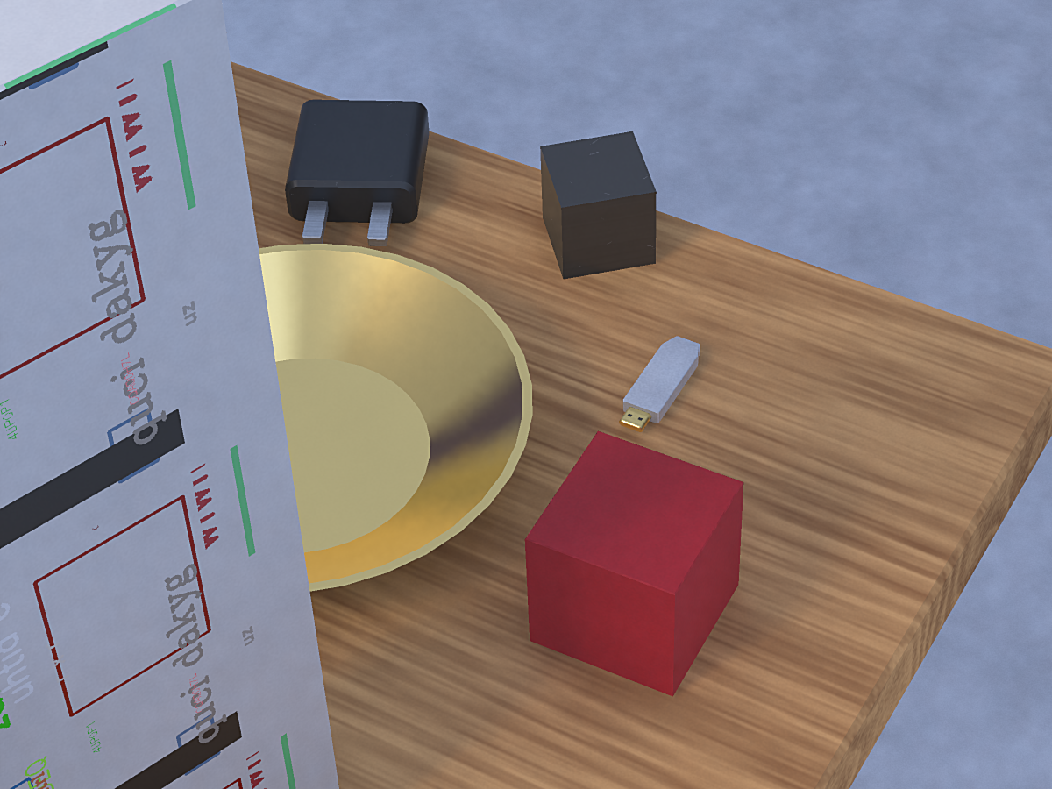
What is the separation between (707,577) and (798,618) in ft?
0.136

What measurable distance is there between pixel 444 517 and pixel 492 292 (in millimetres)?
118

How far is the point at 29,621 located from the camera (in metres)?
0.521

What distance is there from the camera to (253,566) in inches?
22.11

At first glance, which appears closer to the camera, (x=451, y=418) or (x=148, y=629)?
(x=148, y=629)

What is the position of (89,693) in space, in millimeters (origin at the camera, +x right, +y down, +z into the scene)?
(-99, 68, 548)

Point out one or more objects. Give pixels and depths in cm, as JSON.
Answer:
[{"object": "cube", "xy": [598, 204], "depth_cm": 78.9}]

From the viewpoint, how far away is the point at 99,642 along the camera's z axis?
54.0cm

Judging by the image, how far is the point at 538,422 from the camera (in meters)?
0.763

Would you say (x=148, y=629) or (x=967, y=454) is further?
(x=967, y=454)

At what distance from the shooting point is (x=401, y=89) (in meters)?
2.180

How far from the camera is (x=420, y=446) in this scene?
752 mm

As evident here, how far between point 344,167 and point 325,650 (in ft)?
0.640

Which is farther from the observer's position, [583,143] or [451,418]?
[583,143]

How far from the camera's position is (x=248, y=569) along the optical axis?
561 mm

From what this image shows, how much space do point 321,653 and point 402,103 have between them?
0.230 metres

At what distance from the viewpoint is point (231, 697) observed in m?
0.585

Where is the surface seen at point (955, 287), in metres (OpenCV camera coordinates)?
(0.352, -0.087, 1.977)
